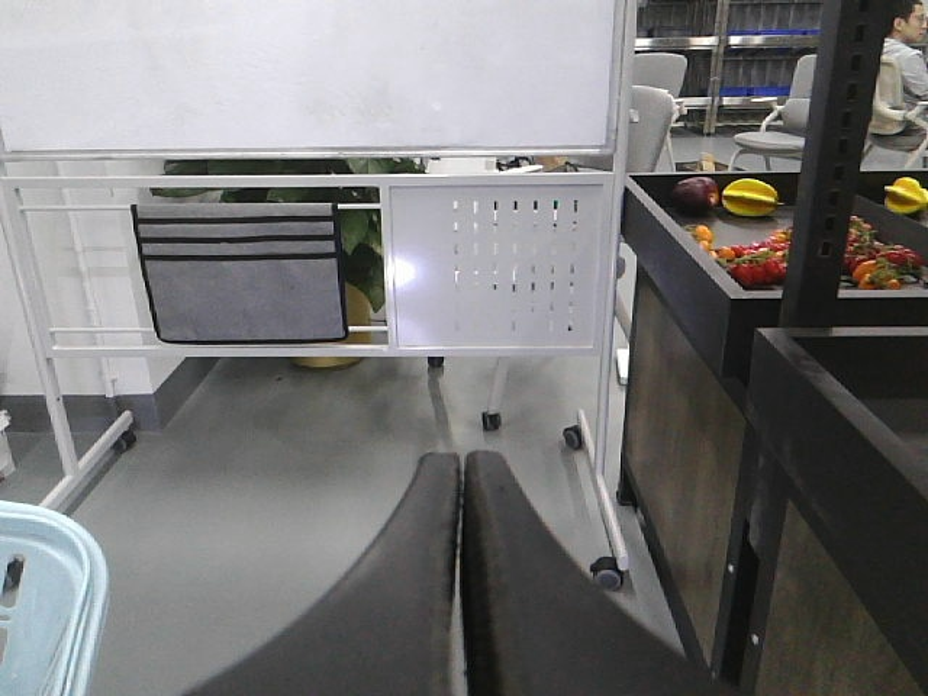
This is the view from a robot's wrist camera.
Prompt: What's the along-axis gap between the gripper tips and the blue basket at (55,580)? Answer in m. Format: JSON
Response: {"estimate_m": 0.204}

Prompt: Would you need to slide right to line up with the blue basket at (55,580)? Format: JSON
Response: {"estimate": false}

